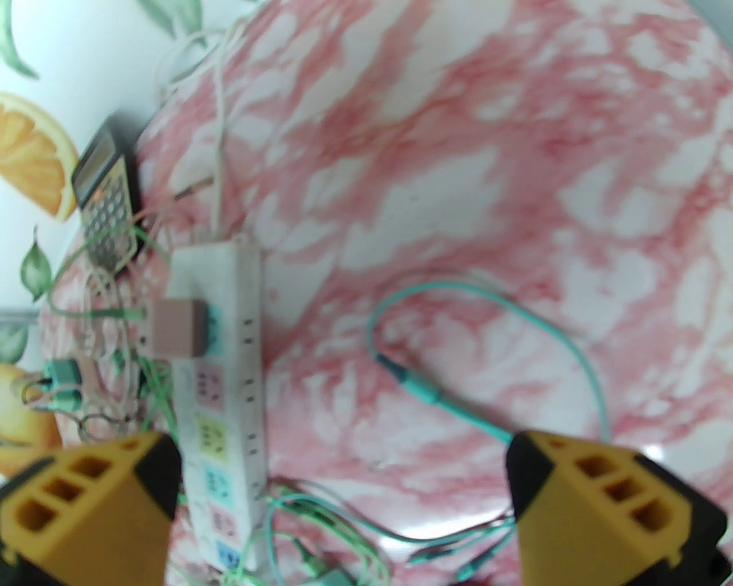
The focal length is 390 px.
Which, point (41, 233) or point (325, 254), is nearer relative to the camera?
point (325, 254)

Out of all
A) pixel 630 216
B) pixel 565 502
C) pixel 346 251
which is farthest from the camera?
pixel 346 251

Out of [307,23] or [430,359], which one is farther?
[307,23]

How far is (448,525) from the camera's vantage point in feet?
0.63

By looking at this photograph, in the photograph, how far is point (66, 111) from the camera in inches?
12.79

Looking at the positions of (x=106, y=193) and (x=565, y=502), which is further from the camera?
(x=106, y=193)

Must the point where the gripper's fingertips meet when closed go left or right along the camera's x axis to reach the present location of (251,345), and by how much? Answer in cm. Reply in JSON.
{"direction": "left", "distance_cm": 6.5}

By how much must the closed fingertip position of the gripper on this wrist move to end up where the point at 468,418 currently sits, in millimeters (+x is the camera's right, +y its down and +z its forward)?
(64, 26, 95)

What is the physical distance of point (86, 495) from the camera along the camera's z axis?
52mm

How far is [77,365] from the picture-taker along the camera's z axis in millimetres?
406

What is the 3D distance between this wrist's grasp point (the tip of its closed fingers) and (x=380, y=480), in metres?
0.15

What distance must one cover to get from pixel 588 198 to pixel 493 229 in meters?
0.06

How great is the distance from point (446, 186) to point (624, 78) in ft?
0.44

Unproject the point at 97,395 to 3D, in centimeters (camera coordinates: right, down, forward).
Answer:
(-34.6, 16.6, 43.0)

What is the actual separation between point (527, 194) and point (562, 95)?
0.215ft

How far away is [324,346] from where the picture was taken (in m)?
0.24

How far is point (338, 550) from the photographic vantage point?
9.05 inches

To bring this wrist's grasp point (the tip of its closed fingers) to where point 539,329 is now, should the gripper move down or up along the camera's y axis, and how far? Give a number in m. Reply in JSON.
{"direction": "up", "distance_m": 0.022}

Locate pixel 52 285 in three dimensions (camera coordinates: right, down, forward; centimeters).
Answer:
(-54.2, 1.7, 54.9)

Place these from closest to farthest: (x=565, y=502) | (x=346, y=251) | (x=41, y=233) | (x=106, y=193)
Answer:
(x=565, y=502) < (x=346, y=251) < (x=106, y=193) < (x=41, y=233)

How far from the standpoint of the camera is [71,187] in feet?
1.45

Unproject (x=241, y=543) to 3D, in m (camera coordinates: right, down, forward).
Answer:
(-0.082, 0.215, 0.240)

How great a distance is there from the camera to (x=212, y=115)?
31.5 centimetres

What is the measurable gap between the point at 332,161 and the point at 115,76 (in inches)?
11.98

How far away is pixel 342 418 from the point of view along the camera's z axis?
0.765 feet

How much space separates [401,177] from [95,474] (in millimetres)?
208

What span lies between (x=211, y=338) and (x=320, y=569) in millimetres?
197
